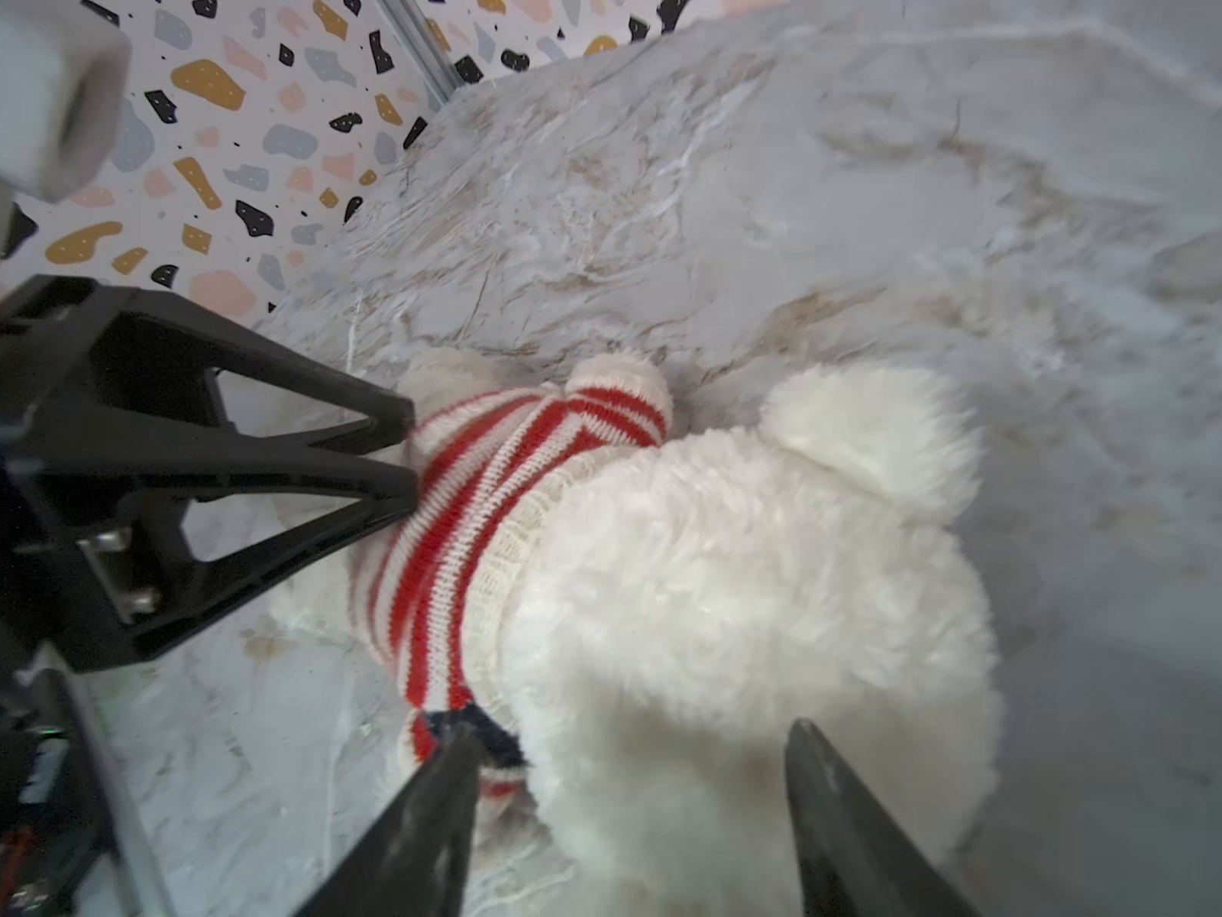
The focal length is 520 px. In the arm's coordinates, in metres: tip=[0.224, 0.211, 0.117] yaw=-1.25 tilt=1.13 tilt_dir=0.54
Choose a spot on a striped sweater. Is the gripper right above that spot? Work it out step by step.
Striped sweater: pixel (499, 453)
Spot straight below the gripper: (671, 761)
Error right in the image ~ -0.049 m
Error up in the image ~ 0.084 m
Image right, in the arm's axes = (cos(yaw), sin(yaw)) = (cos(-1.25), sin(-1.25)) = (0.315, -0.949)
Image up, in the arm's axes = (-sin(yaw), cos(yaw)) = (0.949, 0.315)
Move = error right * image right + error up * image up = -0.049 * (0.315, -0.949) + 0.084 * (0.949, 0.315) = (0.064, 0.073) m
New position = tip + move = (0.224, 0.211) + (0.064, 0.073) = (0.288, 0.284) m
Length of the move = sqrt(0.064**2 + 0.073**2) = 0.097 m
Lined up (within 0.02 m)? 0.097 >= 0.02, so no
